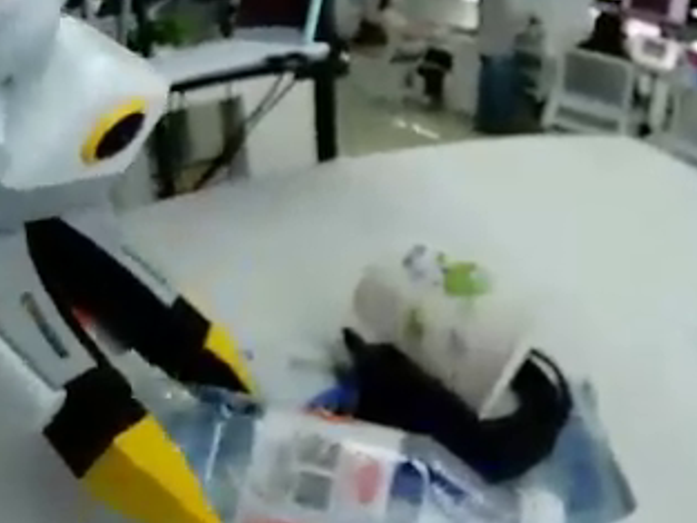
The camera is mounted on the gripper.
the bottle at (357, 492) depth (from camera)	14 cm
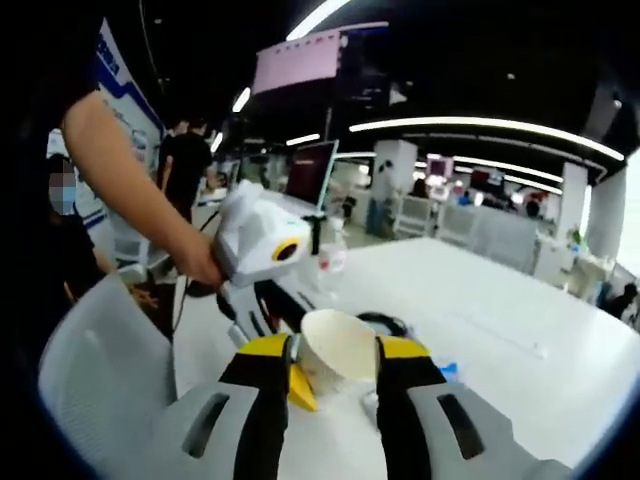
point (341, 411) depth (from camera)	21 cm
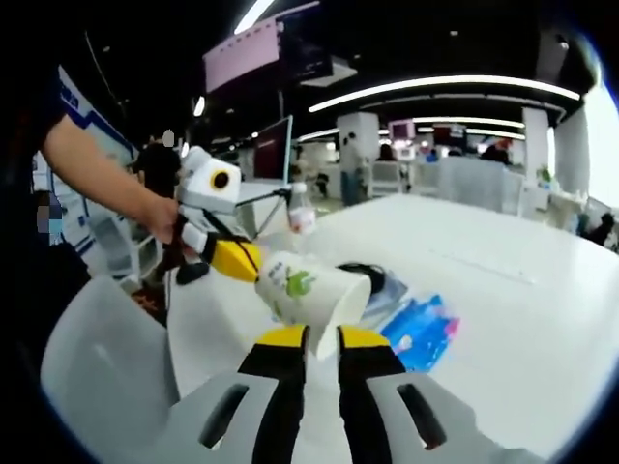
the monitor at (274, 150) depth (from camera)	70 cm
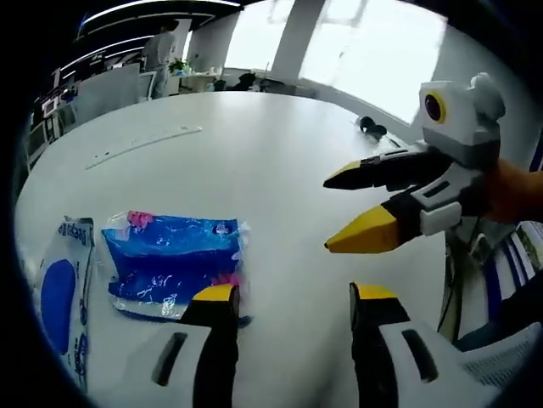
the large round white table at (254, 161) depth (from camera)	30 cm
